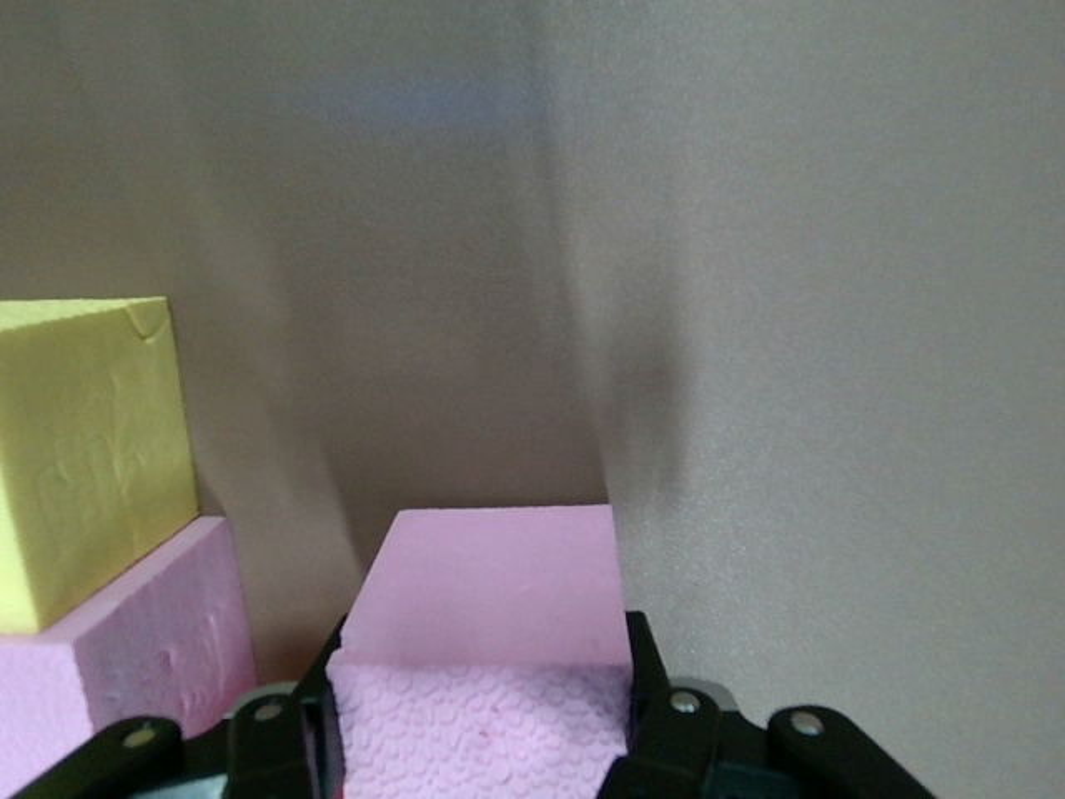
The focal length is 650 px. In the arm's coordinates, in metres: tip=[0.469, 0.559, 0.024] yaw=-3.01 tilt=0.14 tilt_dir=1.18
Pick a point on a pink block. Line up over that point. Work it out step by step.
Pink block: pixel (493, 640)
Spot straight below the gripper: (493, 636)
Offset right in the image ≈ 0.005 m
Offset up in the image ≈ 0.024 m
Image right, in the arm's axes = (cos(yaw), sin(yaw)) = (cos(-3.01), sin(-3.01)) = (-0.991, -0.131)
Image up, in the arm's axes = (-sin(yaw), cos(yaw)) = (0.131, -0.991)
Move = offset right · image right + offset up · image up = 0.005 · (-0.991, -0.131) + 0.024 · (0.131, -0.991) = (-0.002, -0.024) m
Goal = tip + move = (0.469, 0.559) + (-0.002, -0.024) = (0.467, 0.535) m
Length of the move = √((-0.002)² + (-0.024)²) = 0.024 m
Lined up before the move (within 0.02 m)? 0.024 ≥ 0.02, so no
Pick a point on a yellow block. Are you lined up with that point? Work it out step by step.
Yellow block: pixel (84, 448)
Spot straight below the gripper: (493, 636)
Offset right in the image ≈ -0.091 m
Offset up in the image ≈ 0.053 m
Image right, in the arm's axes = (cos(yaw), sin(yaw)) = (cos(-3.01), sin(-3.01)) = (-0.991, -0.131)
Image up, in the arm's axes = (-sin(yaw), cos(yaw)) = (0.131, -0.991)
Move = offset right · image right + offset up · image up = -0.091 · (-0.991, -0.131) + 0.053 · (0.131, -0.991) = (0.097, -0.041) m
Goal = tip + move = (0.469, 0.559) + (0.097, -0.041) = (0.566, 0.518) m
Length of the move = √(0.097² + (-0.041)²) = 0.105 m
Lined up (within 0.02 m)? 0.105 ≥ 0.02, so no
